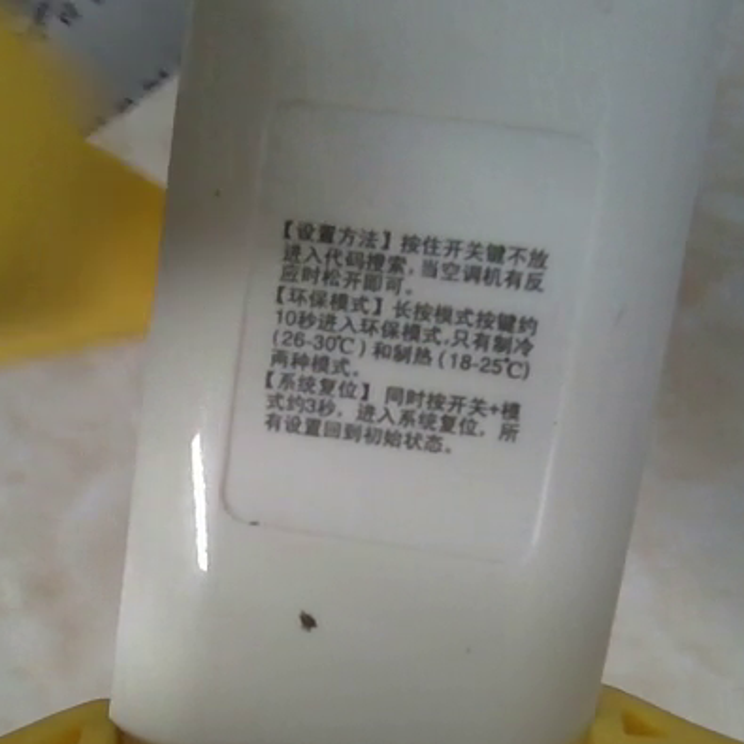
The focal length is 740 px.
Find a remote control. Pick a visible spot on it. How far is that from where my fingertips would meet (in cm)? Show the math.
Where the fingertips would meet: pixel (329, 739), depth ≈ 9.3 cm
Remote control: pixel (400, 377), depth ≈ 7.2 cm
Ahead = object depth - fingertip depth = 7.2 - 9.3 = -2.1 cm
Right of the fingertips ≈ 0.7 cm
Down from the fingertips ≈ -4.3 cm
Straight-line distance = sqrt(ahead^2 + right^2 + down^2) = sqrt((-2.1)^2 + 0.7^2 + (-4.3)^2) = 4.8 cm
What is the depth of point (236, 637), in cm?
7.6
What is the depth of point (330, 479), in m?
0.07
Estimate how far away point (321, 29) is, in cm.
6.9
